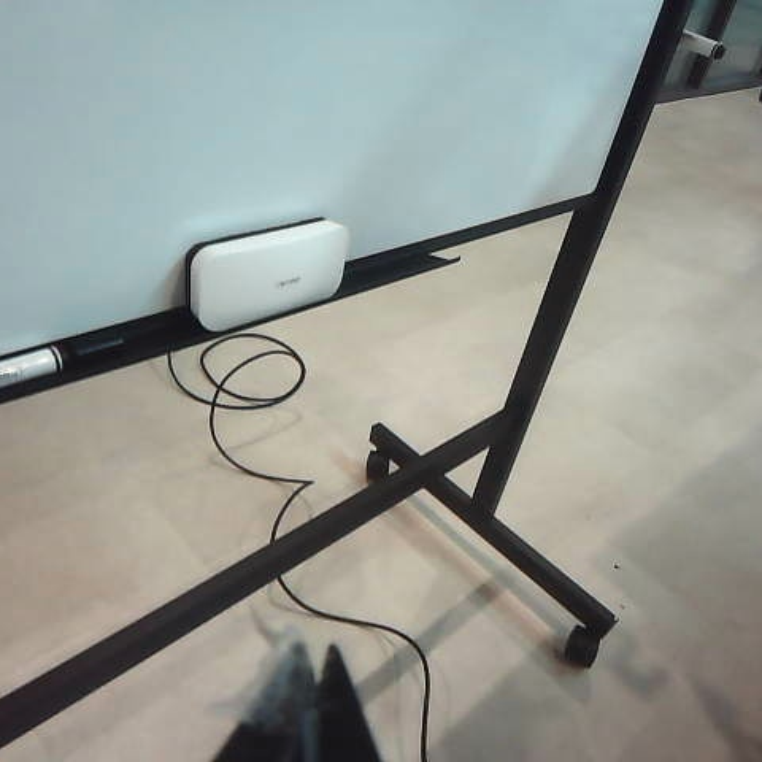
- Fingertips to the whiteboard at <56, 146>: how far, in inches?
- Around 14.7 inches
